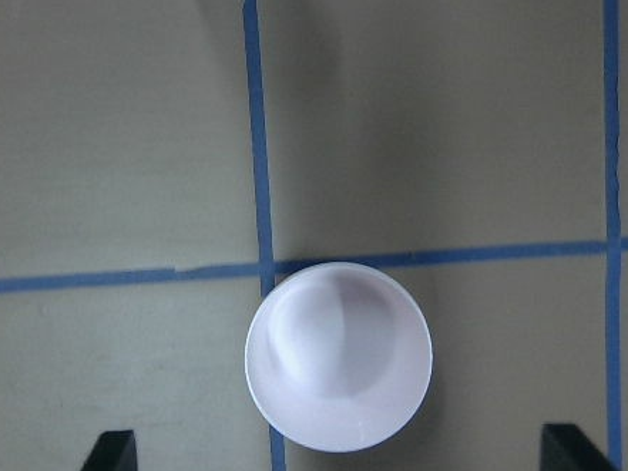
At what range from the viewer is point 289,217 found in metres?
0.45

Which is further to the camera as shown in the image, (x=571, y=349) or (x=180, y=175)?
(x=571, y=349)

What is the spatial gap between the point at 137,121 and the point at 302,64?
118 millimetres

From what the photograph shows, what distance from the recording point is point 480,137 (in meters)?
0.45

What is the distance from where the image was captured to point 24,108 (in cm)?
43.5

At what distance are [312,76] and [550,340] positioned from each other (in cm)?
24.8

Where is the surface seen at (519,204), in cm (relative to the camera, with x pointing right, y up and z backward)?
(14.0, 2.2, -45.7)

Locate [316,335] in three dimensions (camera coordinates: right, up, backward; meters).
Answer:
(0.002, -0.069, -0.464)

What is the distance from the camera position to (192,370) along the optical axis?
46.7 cm

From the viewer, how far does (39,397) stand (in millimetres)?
466

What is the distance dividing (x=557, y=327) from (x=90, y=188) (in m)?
0.34

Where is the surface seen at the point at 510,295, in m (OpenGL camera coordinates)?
(0.136, -0.041, -0.467)

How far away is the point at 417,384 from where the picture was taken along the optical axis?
0.43 metres

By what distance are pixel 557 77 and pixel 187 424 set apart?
13.82 inches

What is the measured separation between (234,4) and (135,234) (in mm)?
169

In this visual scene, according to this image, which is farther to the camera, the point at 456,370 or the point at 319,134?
the point at 456,370

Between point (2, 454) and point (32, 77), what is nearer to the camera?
point (32, 77)

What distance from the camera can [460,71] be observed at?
0.44 m

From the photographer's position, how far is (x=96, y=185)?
44.4 cm

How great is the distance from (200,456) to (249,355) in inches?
3.92

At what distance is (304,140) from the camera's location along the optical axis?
44.5 cm
